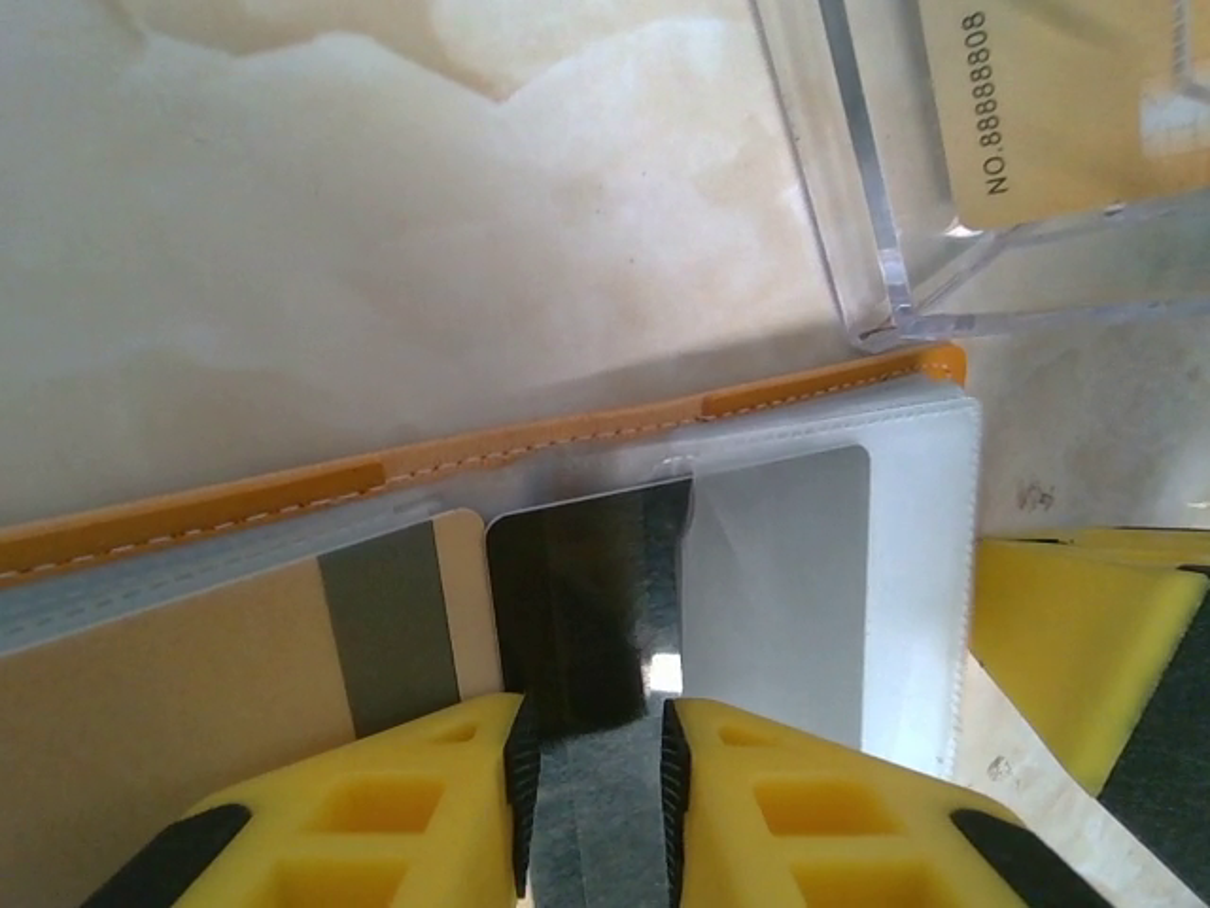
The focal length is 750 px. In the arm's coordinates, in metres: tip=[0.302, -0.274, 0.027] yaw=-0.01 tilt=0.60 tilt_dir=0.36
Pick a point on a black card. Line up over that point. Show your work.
Black card: pixel (577, 596)
Where the gripper would land: (585, 719)
Error right in the image ≈ -0.001 m
Error up in the image ≈ 0.017 m
Image right, in the arm's axes = (cos(yaw), sin(yaw)) = (cos(-0.01), sin(-0.01)) = (1.000, -0.010)
Image up, in the arm's axes = (-sin(yaw), cos(yaw)) = (0.010, 1.000)
Move = error right × image right + error up × image up = -0.001 × (1.000, -0.010) + 0.017 × (0.010, 1.000) = (-0.001, 0.017) m
Goal = tip + move = (0.302, -0.274) + (-0.001, 0.017) = (0.301, -0.257) m
Length of the move = √((-0.001)² + 0.017²) = 0.017 m
Lined up already (within 0.02 m)? 0.017 < 0.02, so yes
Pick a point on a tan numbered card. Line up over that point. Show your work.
Tan numbered card: pixel (1059, 95)
Where the gripper would land: (585, 719)
Error right in the image ≈ 0.065 m
Error up in the image ≈ 0.080 m
Image right, in the arm's axes = (cos(yaw), sin(yaw)) = (cos(-0.01), sin(-0.01)) = (1.000, -0.010)
Image up, in the arm's axes = (-sin(yaw), cos(yaw)) = (0.010, 1.000)
Move = error right × image right + error up × image up = 0.065 × (1.000, -0.010) + 0.080 × (0.010, 1.000) = (0.066, 0.079) m
Goal = tip + move = (0.302, -0.274) + (0.066, 0.079) = (0.368, -0.195) m
Length of the move = √(0.066² + 0.079²) = 0.103 m
Lined up already (within 0.02 m)? 0.103 ≥ 0.02, so no
